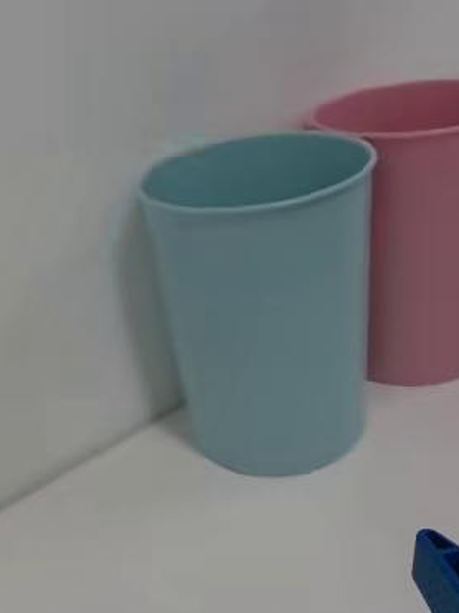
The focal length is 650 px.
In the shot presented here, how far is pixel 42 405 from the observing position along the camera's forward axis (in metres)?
0.506

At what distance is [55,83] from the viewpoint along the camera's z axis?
1.434ft

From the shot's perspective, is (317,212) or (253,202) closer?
(317,212)

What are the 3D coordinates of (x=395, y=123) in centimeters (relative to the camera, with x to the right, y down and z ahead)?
(15.0, -16.5, 62.5)

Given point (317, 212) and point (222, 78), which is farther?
point (222, 78)

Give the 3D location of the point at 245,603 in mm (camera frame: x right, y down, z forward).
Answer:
(11, 193, 407)

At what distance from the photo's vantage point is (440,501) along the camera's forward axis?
18.38 inches

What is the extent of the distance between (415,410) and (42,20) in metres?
0.412

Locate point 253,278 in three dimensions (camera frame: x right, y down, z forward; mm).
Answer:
(15, -17, 419)

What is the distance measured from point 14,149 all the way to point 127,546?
291mm

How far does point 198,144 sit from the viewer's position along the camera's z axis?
1.721 ft

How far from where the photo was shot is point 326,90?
59.4cm

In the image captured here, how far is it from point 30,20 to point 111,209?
136 mm

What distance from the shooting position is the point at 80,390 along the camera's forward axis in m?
0.525

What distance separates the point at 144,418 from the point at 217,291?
0.200 m

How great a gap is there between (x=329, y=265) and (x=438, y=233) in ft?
0.428

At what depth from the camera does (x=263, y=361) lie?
45.4 cm

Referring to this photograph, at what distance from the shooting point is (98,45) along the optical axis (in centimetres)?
44.9

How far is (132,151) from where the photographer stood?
1.607ft

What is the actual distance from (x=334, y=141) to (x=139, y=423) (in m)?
0.287

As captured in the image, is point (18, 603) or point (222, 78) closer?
point (18, 603)
